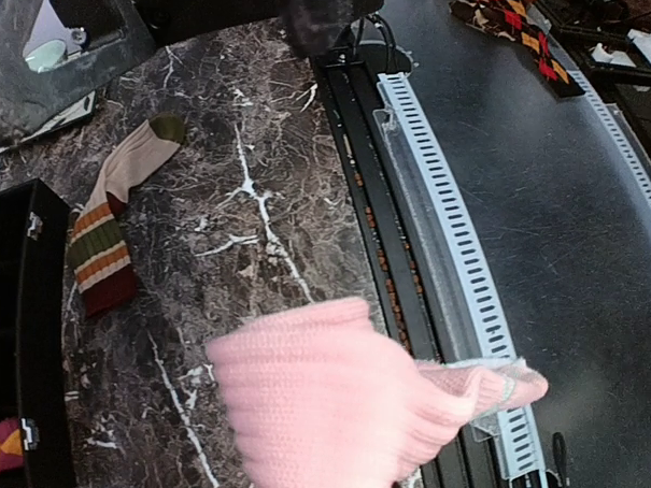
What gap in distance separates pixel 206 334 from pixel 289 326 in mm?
315

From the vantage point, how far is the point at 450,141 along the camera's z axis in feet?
1.453

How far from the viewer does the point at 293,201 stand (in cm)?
41.0

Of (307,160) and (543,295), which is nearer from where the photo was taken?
(543,295)

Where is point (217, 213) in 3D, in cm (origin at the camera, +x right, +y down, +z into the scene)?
(-12.1, -3.5, 40.4)

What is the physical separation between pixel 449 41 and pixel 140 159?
1.681 ft

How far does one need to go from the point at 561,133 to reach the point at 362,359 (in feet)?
1.818

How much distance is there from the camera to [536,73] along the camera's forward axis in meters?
0.509

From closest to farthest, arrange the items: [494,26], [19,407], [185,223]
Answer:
[19,407]
[185,223]
[494,26]

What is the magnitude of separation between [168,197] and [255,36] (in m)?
0.323

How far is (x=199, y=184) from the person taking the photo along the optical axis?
1.379 feet

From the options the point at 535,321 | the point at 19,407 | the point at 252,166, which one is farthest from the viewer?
the point at 252,166

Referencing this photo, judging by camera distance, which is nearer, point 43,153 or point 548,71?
point 43,153

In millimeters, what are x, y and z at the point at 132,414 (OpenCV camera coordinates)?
(-197, 174, 315)

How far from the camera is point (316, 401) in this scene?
0.059 m

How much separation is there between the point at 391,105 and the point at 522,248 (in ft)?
0.811

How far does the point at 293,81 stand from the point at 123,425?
483 millimetres

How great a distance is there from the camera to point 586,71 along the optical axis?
0.518 m

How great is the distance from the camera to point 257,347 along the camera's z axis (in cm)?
6.5

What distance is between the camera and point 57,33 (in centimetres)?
55.8

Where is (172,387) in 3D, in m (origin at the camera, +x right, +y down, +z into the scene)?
(-0.152, 0.143, 0.329)

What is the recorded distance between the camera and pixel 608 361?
328mm

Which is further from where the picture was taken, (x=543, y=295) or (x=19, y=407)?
(x=543, y=295)
